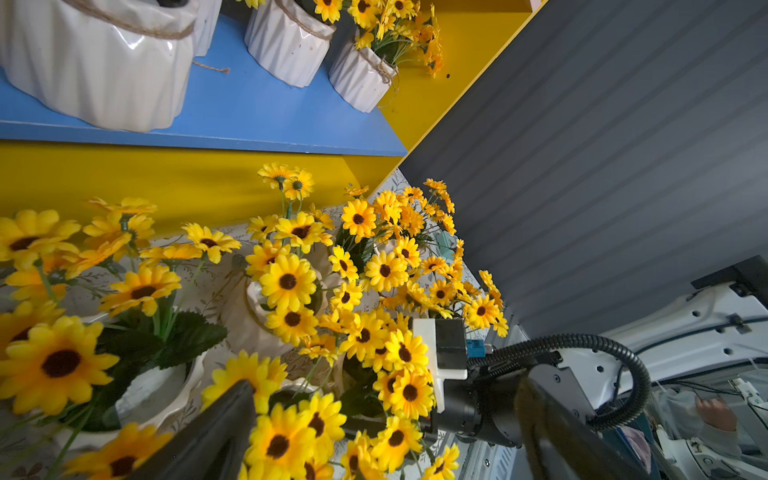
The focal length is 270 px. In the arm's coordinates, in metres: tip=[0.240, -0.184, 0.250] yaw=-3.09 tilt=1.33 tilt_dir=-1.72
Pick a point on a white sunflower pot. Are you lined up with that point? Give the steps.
White sunflower pot: at (108, 74)
Going straight down, the gripper lands at: (269, 446)
Offset right in the picture ~ -0.158 m
Offset up in the picture ~ 0.137 m
Picture right, in the arm's axes = (cos(yaw), sin(yaw)) = (cos(-3.09), sin(-3.09)) = (-0.999, -0.052)
Picture up, in the arm's axes = (-sin(yaw), cos(yaw)) = (0.052, -0.999)
Move = offset right * picture right + offset up * picture up = -0.158 * (-0.999, -0.052) + 0.137 * (0.052, -0.999) = (0.165, -0.129) m
New position = tip + move = (0.240, -0.184) + (0.165, -0.129) = (0.405, -0.313) m
Length of the move = sqrt(0.165**2 + (-0.129)**2) = 0.209 m
Lined up (within 0.02 m)? 0.209 >= 0.02, so no
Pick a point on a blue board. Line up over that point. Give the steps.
Blue board: at (244, 112)
Going straight down, the gripper lands at: (269, 446)
Offset right in the picture ~ -0.110 m
Offset up in the picture ~ 0.244 m
Picture right, in the arm's axes = (cos(yaw), sin(yaw)) = (cos(-3.09), sin(-3.09)) = (-0.999, -0.052)
Picture up, in the arm's axes = (-sin(yaw), cos(yaw)) = (0.052, -0.999)
Move = offset right * picture right + offset up * picture up = -0.110 * (-0.999, -0.052) + 0.244 * (0.052, -0.999) = (0.123, -0.238) m
New position = tip + move = (0.240, -0.184) + (0.123, -0.238) = (0.363, -0.422) m
Length of the move = sqrt(0.123**2 + (-0.238)**2) = 0.268 m
Lined up already (within 0.02 m)? 0.268 >= 0.02, so no
